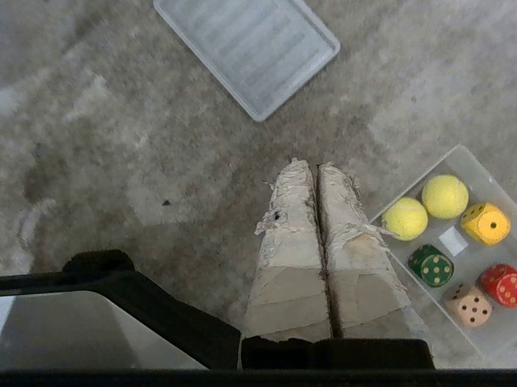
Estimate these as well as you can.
<question>If you packed items into a bag while scanning the picture left to right, would the fuzzy yellow-green tennis ball go in after the red die at (x=504, y=282)?</question>
<answer>no</answer>
<question>To look directly at the yellow die at (x=484, y=222), should a person sharing the camera's viewpoint turn right or left?</question>
<answer>right</answer>
<question>If an outpainting tool extended the scene outward past the red die at (x=504, y=282), away from the fuzzy yellow-green tennis ball, which border would grow, right or left?</question>
<answer>right</answer>
